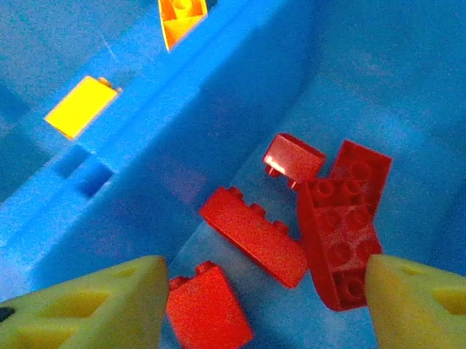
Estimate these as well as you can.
Give me the in-plane correction for aiming the gripper at the tray at pixel 395,45.
A: 8cm left, 4cm up
B: 8cm right, 4cm down
C: 8cm left, 4cm down
D: 8cm right, 4cm up
D: 8cm right, 4cm up

How far ahead of the fingertips, along the approach axis, is the tray at pixel 395,45?
A: 13cm
B: 9cm
C: 7cm
A: 13cm

